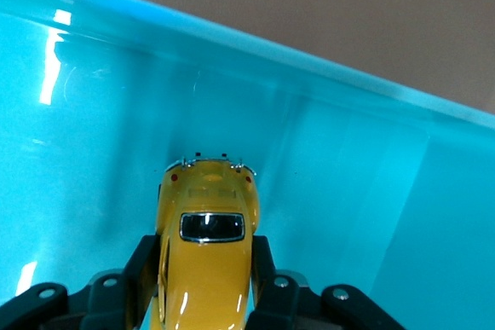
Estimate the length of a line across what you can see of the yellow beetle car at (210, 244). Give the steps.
True span ≈ 3.8 cm
Edges: (161, 242), (250, 247)
Apparent span = √((250 − 161)² + (247 − 242)²) = 89 px
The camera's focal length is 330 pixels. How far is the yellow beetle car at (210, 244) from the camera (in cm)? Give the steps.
Depth = focal length × true span ÷ apparent span = 330 × 3.8 ÷ 89 = 14.1 cm
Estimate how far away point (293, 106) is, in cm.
18.4
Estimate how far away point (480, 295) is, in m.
0.184
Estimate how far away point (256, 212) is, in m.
0.156
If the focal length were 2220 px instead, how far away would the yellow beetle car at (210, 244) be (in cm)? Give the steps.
Depth = focal length × true span ÷ apparent span = 2220 × 3.8 ÷ 89 = 94.8 cm
